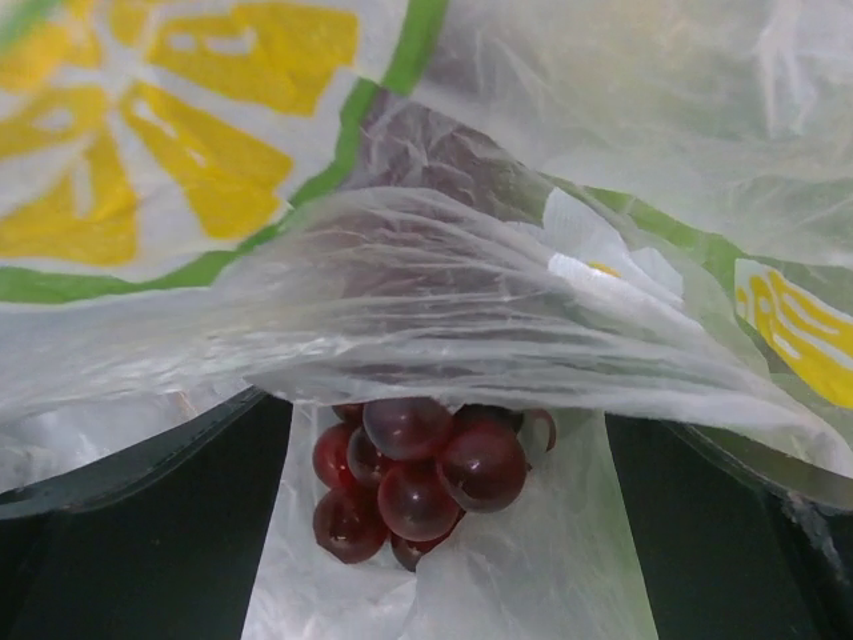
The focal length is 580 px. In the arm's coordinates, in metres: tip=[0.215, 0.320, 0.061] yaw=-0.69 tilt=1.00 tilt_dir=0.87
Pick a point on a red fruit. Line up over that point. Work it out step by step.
Red fruit: pixel (351, 532)
Going straight down, the gripper lands at: (448, 388)
Gap right in the image: about -0.026 m
Gap up in the image: about -0.039 m
Image right, in the arm's axes = (cos(yaw), sin(yaw)) = (cos(-0.69), sin(-0.69)) = (0.771, -0.637)
Image up, in the arm's axes = (-sin(yaw), cos(yaw)) = (0.637, 0.771)
Move = gap right * image right + gap up * image up = -0.026 * (0.771, -0.637) + (-0.039) * (0.637, 0.771) = (-0.045, -0.014) m
Target = tip + move = (0.215, 0.320) + (-0.045, -0.014) = (0.170, 0.306) m
Length of the move = sqrt((-0.045)^2 + (-0.014)^2) = 0.047 m
Lined up already (within 0.02 m)? 0.047 >= 0.02, so no
